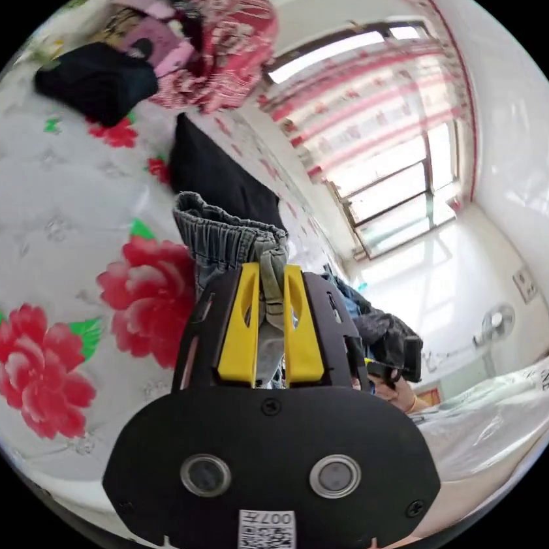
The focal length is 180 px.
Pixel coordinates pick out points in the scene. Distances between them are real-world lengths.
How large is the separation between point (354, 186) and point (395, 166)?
64.5cm

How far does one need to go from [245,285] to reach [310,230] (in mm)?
1506

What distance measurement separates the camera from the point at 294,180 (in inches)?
67.72

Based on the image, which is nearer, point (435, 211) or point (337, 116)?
point (337, 116)

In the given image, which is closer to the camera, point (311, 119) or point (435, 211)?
point (311, 119)

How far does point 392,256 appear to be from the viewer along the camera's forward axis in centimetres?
239.1

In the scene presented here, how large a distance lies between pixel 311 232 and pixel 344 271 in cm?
133.1

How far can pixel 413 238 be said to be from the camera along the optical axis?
7.345ft

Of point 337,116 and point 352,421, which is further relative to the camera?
point 337,116

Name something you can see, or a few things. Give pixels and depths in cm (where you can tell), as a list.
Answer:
- light blue jeans (234, 243)
- floral bed cover (38, 233)
- folded black garment (217, 174): 35.5 cm

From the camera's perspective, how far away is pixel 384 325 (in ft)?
3.13

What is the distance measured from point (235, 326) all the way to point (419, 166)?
2.97 m

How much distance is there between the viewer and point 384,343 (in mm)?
933

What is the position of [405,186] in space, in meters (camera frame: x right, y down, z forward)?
(1.856, -1.221, 2.010)

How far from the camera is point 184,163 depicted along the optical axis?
0.935 feet

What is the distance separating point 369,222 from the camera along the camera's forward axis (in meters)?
2.46

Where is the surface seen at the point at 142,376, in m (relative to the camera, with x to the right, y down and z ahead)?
(-0.146, 0.116, 0.155)

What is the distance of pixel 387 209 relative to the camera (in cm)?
229.1
